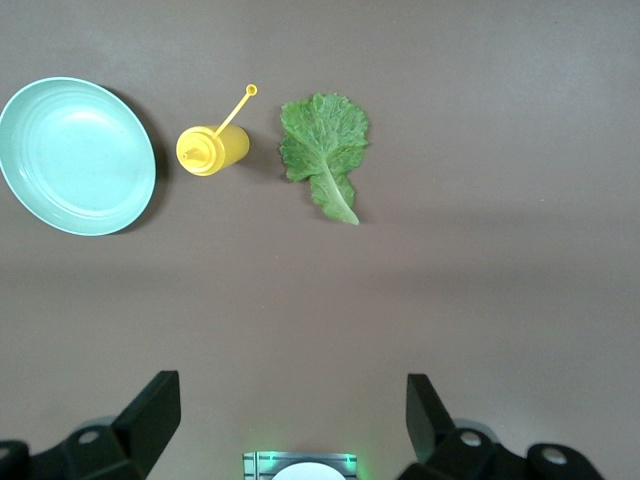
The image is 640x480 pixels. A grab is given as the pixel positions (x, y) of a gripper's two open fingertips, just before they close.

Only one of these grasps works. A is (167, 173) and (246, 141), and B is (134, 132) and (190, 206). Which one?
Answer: A

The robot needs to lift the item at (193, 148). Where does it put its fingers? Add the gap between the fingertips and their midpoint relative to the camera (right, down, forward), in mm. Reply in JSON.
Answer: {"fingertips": [[176, 110], [229, 188]], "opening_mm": 89, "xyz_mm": [-118, -90, 382]}

